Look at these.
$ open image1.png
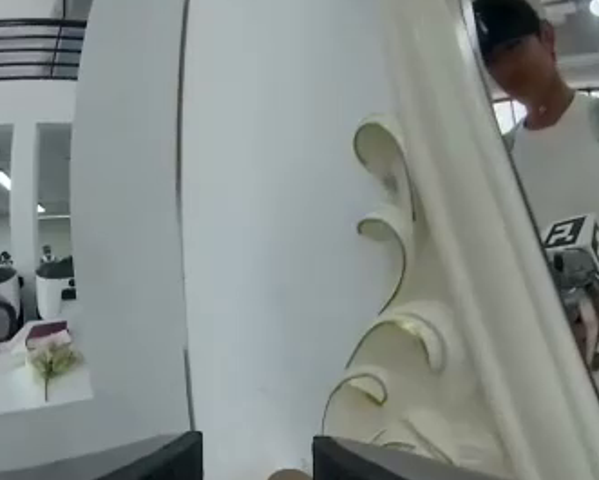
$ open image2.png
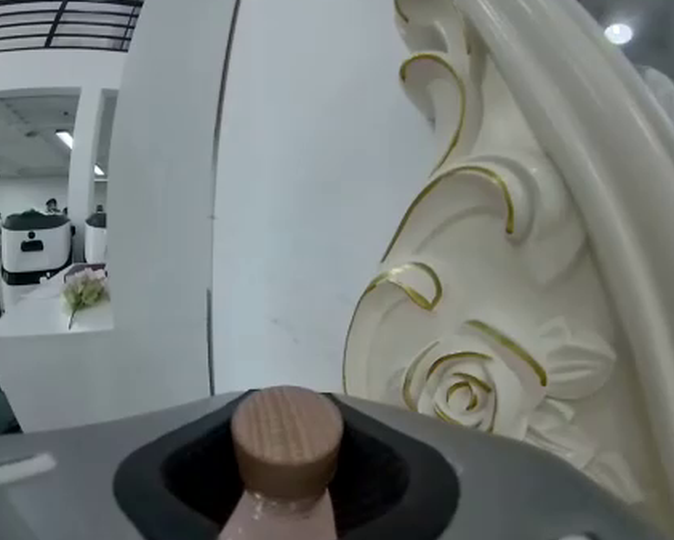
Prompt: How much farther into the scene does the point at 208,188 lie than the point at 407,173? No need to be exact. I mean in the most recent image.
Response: Something like 0.35 meters.

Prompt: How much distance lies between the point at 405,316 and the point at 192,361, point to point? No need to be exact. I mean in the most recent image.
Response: Around 0.64 meters, point to point.

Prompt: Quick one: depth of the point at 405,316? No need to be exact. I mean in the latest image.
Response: Its depth is about 0.14 meters.

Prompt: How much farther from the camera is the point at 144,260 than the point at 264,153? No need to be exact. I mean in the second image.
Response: The point at 144,260 is farther by 0.11 meters.

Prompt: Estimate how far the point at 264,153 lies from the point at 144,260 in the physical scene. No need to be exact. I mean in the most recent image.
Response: 0.38 meters

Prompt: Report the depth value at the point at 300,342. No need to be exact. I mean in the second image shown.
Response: Estimated at 0.28 meters.

